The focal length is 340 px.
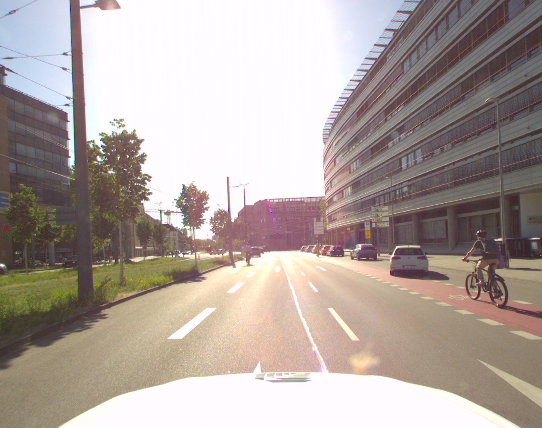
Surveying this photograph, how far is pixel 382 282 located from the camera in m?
13.2

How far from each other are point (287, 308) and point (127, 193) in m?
7.74

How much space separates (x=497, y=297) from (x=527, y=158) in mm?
18047

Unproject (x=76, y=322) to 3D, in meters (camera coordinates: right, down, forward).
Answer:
(-4.19, 2.32, 7.22)

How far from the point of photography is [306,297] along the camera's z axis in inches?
398

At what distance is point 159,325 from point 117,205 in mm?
7905

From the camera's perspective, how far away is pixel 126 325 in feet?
22.3

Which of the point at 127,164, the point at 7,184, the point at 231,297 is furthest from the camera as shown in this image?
the point at 7,184

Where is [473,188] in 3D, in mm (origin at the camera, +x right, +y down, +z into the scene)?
(15646, -1891, 26141)

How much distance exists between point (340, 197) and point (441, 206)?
2869 centimetres

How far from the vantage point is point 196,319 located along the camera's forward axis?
7.19 m

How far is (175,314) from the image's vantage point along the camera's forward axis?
772 centimetres

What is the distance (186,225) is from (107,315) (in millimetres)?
16326

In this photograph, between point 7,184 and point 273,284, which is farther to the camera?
point 7,184

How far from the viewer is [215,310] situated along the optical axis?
27.0ft

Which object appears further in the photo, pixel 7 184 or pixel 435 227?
pixel 7 184

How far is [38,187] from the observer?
182 feet

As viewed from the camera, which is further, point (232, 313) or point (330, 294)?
point (330, 294)

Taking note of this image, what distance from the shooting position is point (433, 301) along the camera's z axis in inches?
335

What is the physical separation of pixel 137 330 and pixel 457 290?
9263mm

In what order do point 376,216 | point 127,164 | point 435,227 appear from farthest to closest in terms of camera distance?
1. point 376,216
2. point 435,227
3. point 127,164

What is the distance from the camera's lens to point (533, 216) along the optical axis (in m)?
23.0

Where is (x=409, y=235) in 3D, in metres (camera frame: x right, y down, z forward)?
(15.57, 2.46, 37.55)
